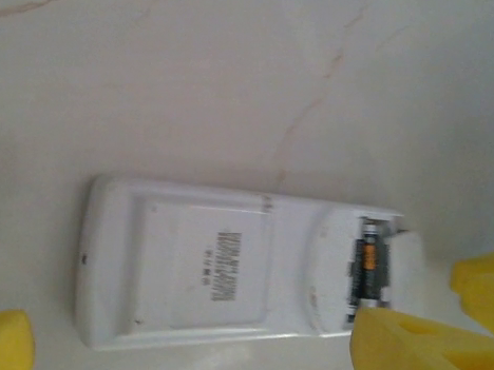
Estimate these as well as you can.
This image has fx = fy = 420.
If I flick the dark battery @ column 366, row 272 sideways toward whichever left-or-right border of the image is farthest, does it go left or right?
Left.
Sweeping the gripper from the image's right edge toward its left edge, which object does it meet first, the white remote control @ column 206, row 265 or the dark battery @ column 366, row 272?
The dark battery.
